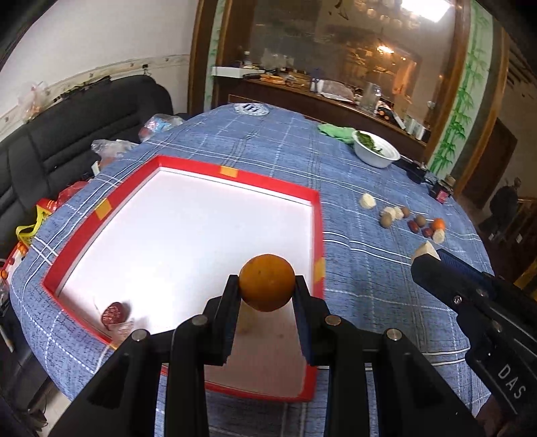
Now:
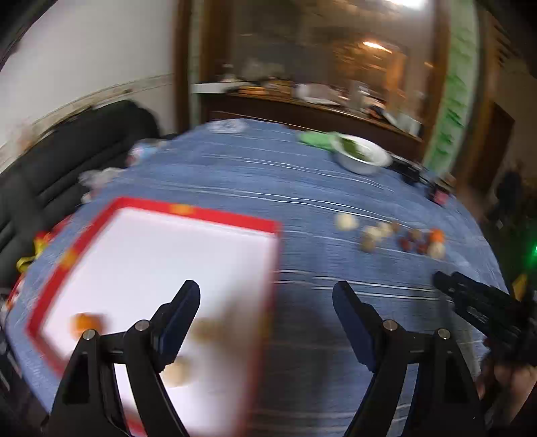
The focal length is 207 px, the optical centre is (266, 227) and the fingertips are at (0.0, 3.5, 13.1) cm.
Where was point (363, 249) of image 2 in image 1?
[382, 225]
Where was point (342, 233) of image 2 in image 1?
[364, 210]
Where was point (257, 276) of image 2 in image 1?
[302, 236]
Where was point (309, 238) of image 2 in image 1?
[340, 209]
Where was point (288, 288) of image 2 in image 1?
[330, 246]
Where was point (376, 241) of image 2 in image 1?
[391, 221]
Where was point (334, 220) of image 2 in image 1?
[357, 199]
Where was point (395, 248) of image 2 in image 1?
[406, 229]
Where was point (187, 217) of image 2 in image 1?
[230, 180]
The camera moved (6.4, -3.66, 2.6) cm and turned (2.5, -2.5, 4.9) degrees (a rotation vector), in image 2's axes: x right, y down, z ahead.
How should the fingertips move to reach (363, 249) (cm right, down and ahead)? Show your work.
Match in image 1: (382, 225)
Lens distortion: too large to triangulate
Depth: about 24.9 cm
Right of the camera: about 12.8 cm
Down from the camera: about 2.9 cm
Offset = (right, down, depth) - fingertips = (12.8, 2.9, 24.9) - (0.0, 3.5, 13.1) = (12.8, -0.6, 11.8) cm
Is that point where the fingertips would close? no
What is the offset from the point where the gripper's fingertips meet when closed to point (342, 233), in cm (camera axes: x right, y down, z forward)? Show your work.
Match in image 1: (364, 210)
Lens distortion: too large to triangulate
Depth: about 27.4 cm
Right of the camera: about 10.6 cm
Down from the camera: about 0.9 cm
Offset = (right, down, depth) - fingertips = (10.6, 0.9, 27.4) - (0.0, 3.5, 13.1) = (10.6, -2.6, 14.3) cm
Is that point where the fingertips would close? no
